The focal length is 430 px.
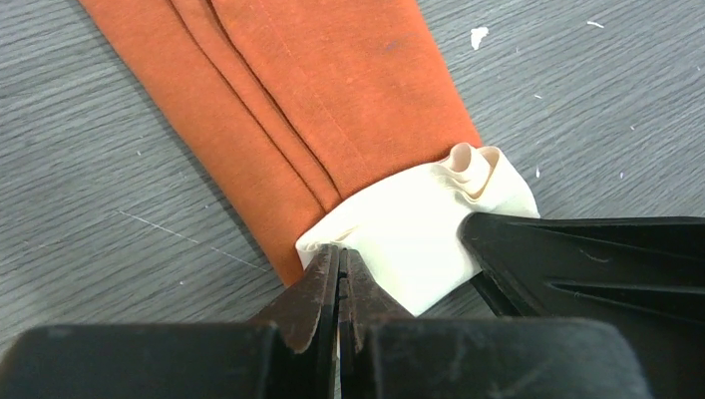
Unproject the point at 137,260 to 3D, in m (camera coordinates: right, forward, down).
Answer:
(-0.067, 0.133, 0.019)

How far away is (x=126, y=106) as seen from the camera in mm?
132

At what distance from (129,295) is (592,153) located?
19.7 cm

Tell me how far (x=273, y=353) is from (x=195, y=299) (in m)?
0.112

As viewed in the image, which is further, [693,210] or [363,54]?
[693,210]

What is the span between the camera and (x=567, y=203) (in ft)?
0.629

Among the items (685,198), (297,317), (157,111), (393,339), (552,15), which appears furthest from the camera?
(685,198)

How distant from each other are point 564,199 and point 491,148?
5.7 centimetres

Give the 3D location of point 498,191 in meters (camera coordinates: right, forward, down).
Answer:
(0.052, 0.154, -0.003)

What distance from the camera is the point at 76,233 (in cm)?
12.7

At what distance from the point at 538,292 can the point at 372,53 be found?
9.8 cm

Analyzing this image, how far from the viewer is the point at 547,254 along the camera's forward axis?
0.143m

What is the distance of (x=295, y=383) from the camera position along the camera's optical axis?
1.80 inches

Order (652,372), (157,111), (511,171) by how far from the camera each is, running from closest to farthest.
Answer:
(652,372)
(157,111)
(511,171)

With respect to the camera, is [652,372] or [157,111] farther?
[157,111]

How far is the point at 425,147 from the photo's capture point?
0.522ft

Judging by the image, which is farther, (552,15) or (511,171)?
(552,15)

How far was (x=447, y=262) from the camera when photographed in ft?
0.503

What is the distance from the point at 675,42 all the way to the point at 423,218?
0.568ft

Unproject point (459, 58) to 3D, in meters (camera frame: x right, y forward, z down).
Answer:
(0.043, 0.174, -0.056)

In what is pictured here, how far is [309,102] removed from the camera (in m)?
0.146

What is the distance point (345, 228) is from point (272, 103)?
0.049 m

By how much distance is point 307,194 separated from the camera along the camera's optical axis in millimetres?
147
